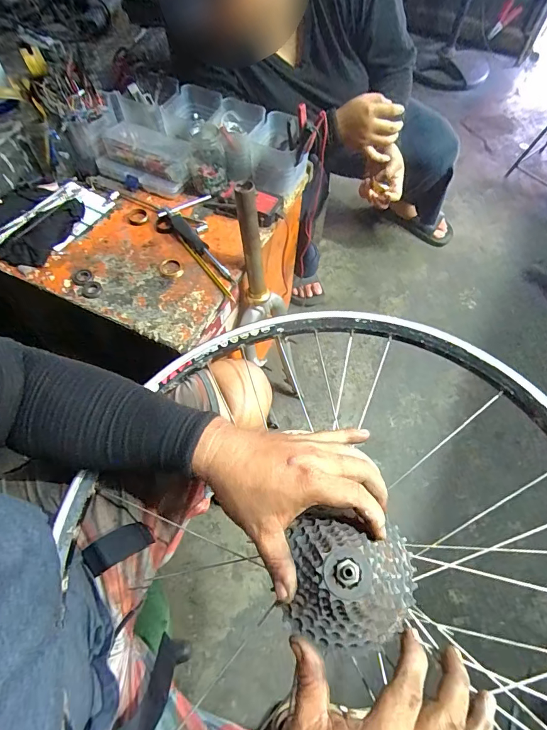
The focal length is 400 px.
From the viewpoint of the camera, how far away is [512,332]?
3.974 feet

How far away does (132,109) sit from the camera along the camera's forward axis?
2.436ft

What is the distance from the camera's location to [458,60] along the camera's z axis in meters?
1.93

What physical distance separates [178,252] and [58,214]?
0.718 ft

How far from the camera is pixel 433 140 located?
37.23 inches

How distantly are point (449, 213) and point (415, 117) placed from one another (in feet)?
2.00

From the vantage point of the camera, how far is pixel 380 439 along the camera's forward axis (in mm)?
1023

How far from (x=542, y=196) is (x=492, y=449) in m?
1.09

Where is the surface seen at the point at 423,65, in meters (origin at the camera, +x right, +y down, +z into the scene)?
(0.699, -1.396, 1.880)

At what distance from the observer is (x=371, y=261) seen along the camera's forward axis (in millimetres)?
1319

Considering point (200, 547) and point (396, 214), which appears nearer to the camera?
point (200, 547)

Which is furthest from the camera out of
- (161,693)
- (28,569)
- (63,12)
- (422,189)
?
(422,189)

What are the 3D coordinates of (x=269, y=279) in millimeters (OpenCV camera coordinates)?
(-8, -174, 817)

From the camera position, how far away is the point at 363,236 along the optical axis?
1370 mm

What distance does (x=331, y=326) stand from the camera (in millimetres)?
495

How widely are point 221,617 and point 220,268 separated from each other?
0.69 metres

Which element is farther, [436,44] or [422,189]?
[436,44]

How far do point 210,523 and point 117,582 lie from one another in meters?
0.48

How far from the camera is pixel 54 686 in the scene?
31.7 centimetres

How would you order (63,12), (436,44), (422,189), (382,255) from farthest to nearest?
(436,44) → (382,255) → (422,189) → (63,12)

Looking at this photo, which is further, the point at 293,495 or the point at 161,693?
the point at 161,693

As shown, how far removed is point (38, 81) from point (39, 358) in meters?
0.56

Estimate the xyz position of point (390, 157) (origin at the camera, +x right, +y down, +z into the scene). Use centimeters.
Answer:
(22.4, -39.8, 77.5)
